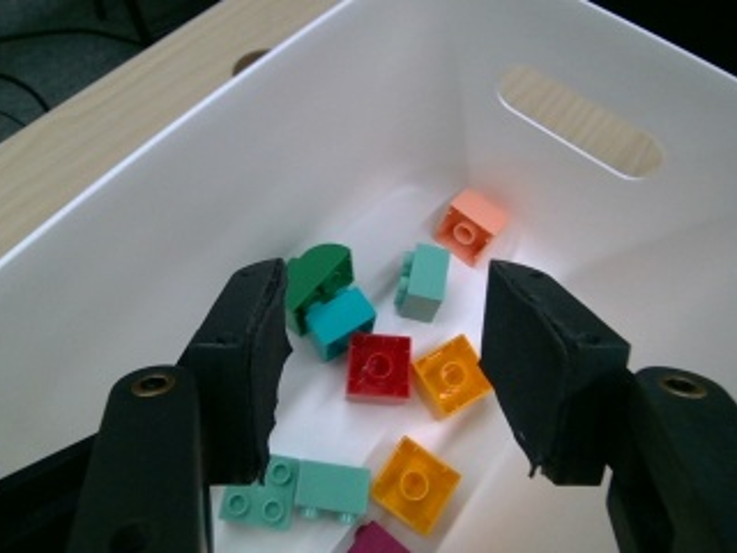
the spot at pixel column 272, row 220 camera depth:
0.245 meters
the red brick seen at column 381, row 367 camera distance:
0.254 meters
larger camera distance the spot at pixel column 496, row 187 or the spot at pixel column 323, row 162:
The spot at pixel column 496, row 187
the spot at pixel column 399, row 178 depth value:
0.316 meters
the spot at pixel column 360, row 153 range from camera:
0.271 meters
